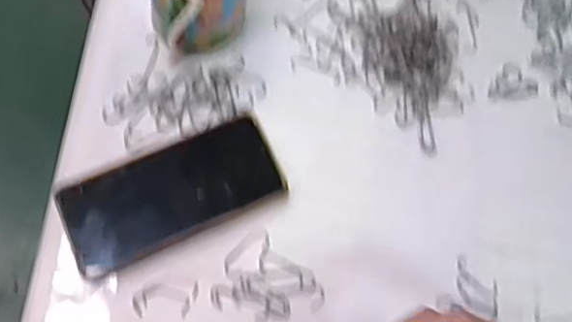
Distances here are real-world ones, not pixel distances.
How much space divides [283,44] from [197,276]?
20.8 cm

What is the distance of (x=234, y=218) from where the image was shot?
0.48 metres

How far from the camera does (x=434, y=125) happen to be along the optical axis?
1.679 feet

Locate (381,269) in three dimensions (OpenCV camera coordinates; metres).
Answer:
(0.071, 0.081, 0.476)

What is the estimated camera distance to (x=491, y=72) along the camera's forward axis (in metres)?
0.53

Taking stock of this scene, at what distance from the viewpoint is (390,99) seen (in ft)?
1.70

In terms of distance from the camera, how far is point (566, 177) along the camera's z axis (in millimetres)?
506

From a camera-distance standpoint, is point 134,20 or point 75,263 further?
point 134,20

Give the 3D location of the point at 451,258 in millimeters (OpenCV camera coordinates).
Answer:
(124, 73, 481)

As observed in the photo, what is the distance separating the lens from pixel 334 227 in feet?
1.59

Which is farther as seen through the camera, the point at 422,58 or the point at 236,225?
the point at 422,58

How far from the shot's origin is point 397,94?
518 millimetres

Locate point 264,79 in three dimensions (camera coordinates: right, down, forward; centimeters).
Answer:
(-1.9, -6.9, 51.8)

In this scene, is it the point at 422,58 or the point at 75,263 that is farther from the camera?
the point at 422,58

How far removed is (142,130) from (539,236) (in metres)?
0.32

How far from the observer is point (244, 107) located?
0.51 meters

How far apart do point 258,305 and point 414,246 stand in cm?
12.7

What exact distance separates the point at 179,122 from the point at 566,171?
31.2cm

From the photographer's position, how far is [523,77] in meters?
0.53

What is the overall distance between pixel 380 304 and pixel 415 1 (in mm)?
260

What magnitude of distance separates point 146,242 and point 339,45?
23.1 centimetres
